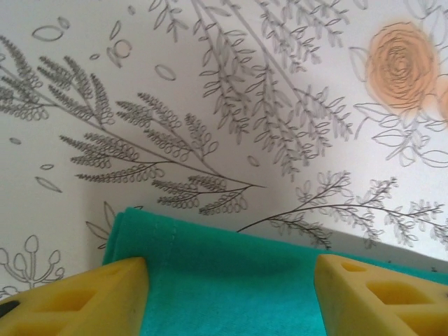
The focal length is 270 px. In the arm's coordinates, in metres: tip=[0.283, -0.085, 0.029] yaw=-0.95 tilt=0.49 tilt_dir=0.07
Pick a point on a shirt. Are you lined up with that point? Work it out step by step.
Shirt: pixel (231, 280)
Spot straight below the gripper: (225, 259)
Offset right in the picture ≈ 0.003 m
Offset up in the picture ≈ -0.010 m
Picture right, in the arm's axes = (cos(yaw), sin(yaw)) = (cos(-0.95), sin(-0.95)) = (0.582, -0.813)
Picture up, in the arm's axes = (-sin(yaw), cos(yaw)) = (0.813, 0.582)
Move = offset right × picture right + offset up × picture up = 0.003 × (0.582, -0.813) + (-0.010) × (0.813, 0.582) = (-0.006, -0.008) m
Target = tip + move = (0.283, -0.085) + (-0.006, -0.008) = (0.277, -0.093) m
Length of the move = √((-0.006)² + (-0.008)²) = 0.010 m
Lined up (within 0.02 m)? 0.010 < 0.02, so yes
